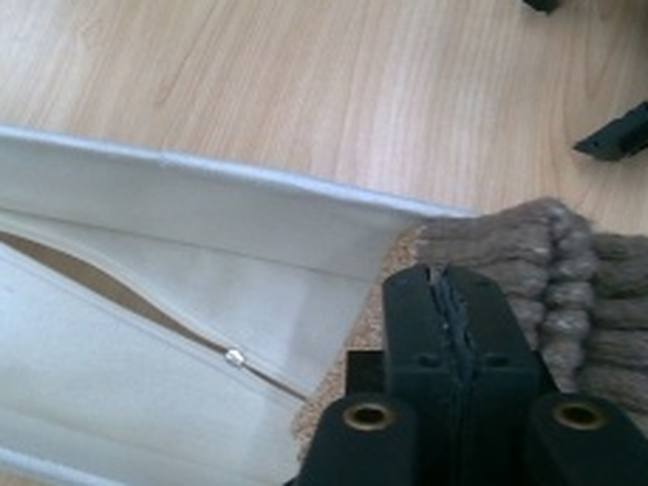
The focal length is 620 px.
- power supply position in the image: no power supply in view
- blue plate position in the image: blue plate not found
